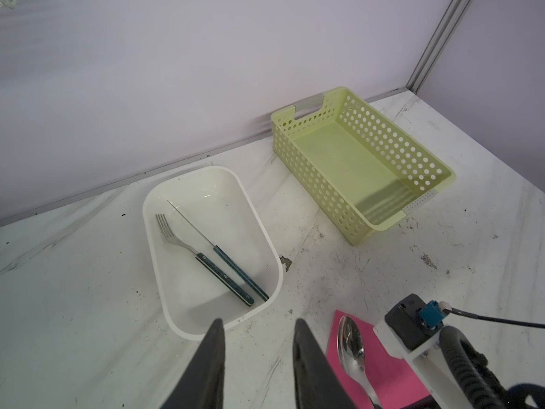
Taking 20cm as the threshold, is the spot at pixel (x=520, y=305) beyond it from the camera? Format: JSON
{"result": true}
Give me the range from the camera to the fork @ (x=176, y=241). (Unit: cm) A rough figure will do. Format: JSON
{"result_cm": 39}
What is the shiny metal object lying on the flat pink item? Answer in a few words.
A metal spoon
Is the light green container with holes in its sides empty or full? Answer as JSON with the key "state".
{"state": "empty"}
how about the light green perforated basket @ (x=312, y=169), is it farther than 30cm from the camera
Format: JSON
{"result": true}
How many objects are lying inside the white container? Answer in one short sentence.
There are two objects in the white container.
